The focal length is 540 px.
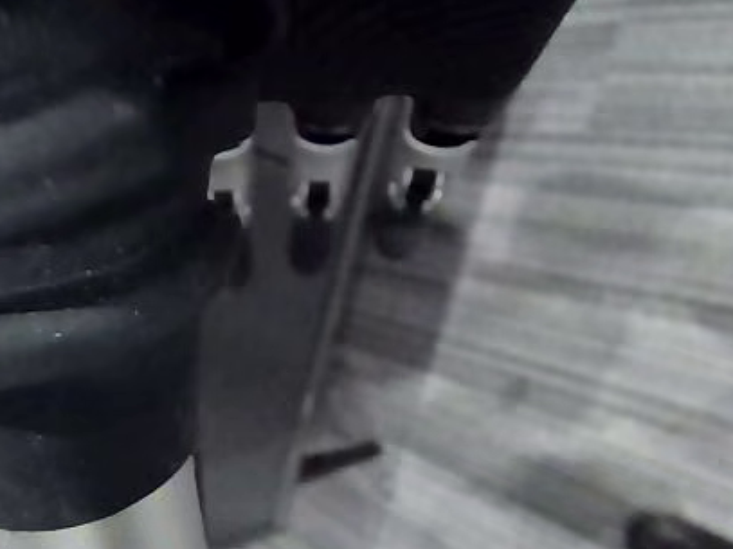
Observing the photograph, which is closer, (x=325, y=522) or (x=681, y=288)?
(x=681, y=288)

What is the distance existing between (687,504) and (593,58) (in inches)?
19.47

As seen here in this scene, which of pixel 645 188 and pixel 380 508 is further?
pixel 380 508

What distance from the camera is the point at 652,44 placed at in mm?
671

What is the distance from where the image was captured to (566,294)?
68.9 centimetres

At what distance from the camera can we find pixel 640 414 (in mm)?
633

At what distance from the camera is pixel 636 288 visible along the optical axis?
650 mm

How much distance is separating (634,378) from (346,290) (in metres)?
0.403

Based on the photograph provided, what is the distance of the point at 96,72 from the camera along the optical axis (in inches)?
3.40

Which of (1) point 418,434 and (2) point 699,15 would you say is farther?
(1) point 418,434

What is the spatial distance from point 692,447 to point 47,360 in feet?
2.172

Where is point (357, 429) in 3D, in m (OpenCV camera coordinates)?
(-0.013, 0.240, 0.837)

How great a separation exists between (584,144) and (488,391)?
31.0 centimetres

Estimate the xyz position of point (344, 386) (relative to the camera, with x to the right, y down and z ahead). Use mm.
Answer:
(-34, 177, 859)

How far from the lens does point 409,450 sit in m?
0.782

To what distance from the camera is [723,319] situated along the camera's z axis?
606mm

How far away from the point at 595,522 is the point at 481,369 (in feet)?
0.695

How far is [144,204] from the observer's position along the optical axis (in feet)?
0.320

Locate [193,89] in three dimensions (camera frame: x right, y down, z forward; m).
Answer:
(-0.032, -0.034, 0.101)

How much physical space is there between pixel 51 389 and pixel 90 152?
0.145ft

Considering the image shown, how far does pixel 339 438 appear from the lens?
2.803 ft
